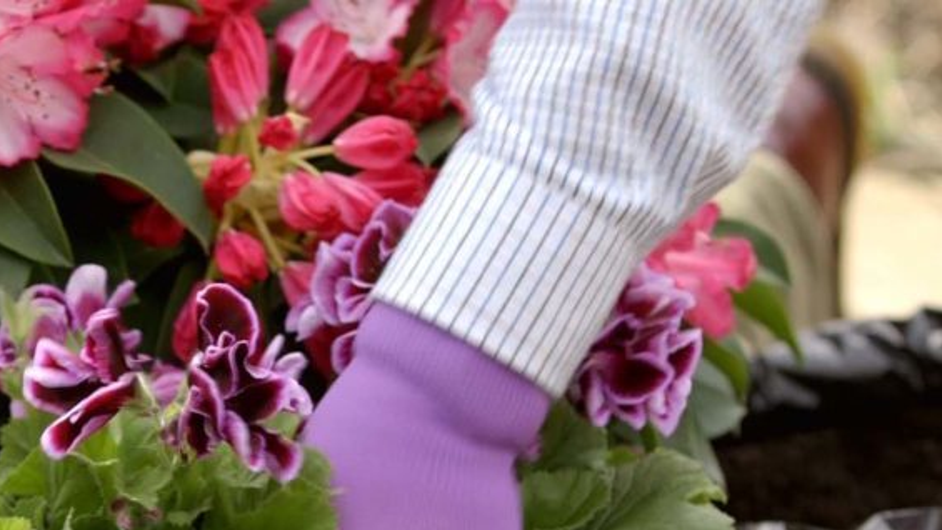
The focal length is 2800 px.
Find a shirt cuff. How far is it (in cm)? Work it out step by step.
Pixel: (511, 264)
Edges: (415, 219), (611, 312)
Apparent size = sqrt((611 - 415)^2 + (312 - 219)^2) = 217 px
Real size: about 9.0 cm
Distance from the camera = focal length * real size / apparent size = 2800 * 9.0 / 217 = 116.1 cm
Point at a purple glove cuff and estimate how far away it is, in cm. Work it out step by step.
Pixel: (450, 380)
Edges: (362, 325), (539, 430)
Apparent size = sqrt((539 - 362)^2 + (430 - 325)^2) = 206 px
Real size: about 8.5 cm
Distance from the camera = focal length * real size / apparent size = 2800 * 8.5 / 206 = 115.5 cm
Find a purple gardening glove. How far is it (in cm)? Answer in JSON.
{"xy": [417, 529], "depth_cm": 113.7}
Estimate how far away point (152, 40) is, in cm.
136.2
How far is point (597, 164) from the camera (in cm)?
116.6
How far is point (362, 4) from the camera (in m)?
1.284
